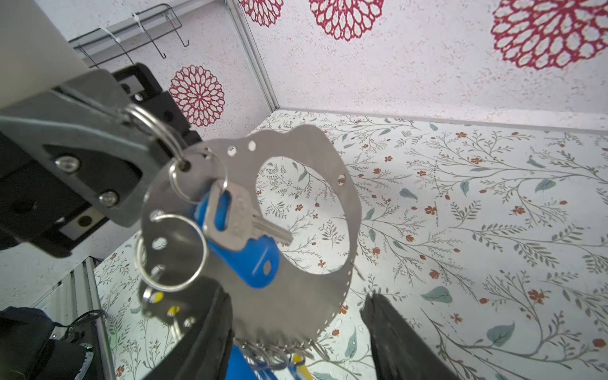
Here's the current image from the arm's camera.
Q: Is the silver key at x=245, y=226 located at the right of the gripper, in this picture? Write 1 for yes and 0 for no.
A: 0
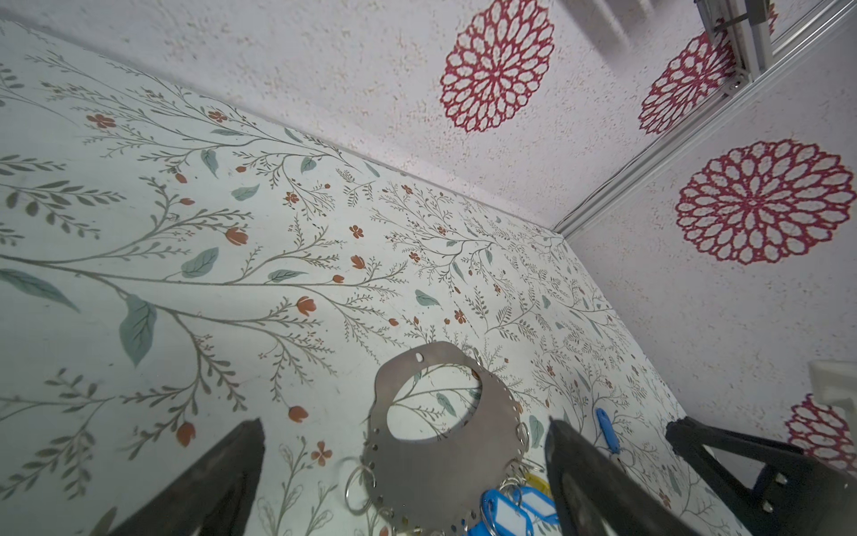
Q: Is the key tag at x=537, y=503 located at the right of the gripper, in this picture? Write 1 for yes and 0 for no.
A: 1
